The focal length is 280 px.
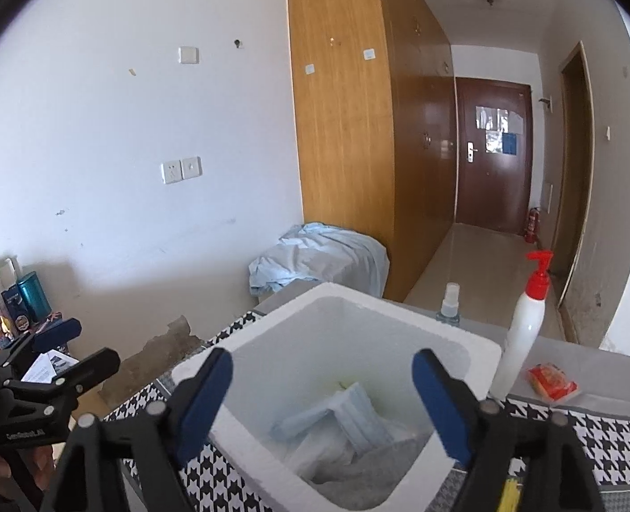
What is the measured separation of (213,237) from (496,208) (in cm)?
340.0

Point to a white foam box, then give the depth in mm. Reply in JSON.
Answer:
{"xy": [250, 354], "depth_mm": 196}

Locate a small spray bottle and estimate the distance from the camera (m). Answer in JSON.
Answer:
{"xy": [449, 305], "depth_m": 0.313}

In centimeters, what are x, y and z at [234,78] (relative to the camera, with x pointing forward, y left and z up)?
(107.0, 38.5, 85.5)

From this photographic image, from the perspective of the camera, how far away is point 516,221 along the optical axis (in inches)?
112.62

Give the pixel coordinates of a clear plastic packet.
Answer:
(321, 448)

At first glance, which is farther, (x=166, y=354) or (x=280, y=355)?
(x=166, y=354)

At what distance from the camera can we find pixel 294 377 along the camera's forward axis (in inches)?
9.70

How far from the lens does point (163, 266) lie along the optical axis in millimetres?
1007

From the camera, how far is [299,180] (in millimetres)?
1604

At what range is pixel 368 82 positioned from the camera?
114.2 cm

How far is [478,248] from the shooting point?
2.581m

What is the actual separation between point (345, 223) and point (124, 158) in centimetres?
116.9

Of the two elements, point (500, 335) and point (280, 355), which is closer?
point (280, 355)

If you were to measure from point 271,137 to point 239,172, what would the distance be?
282 millimetres

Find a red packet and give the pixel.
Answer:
(553,381)

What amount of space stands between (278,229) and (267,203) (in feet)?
0.564

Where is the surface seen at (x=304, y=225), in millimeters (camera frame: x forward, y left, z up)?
(1681, 67, 187)

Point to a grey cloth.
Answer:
(357, 488)

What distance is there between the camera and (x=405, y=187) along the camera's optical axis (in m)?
1.441

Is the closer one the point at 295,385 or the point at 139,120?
the point at 295,385

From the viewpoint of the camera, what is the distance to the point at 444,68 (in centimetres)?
215.1
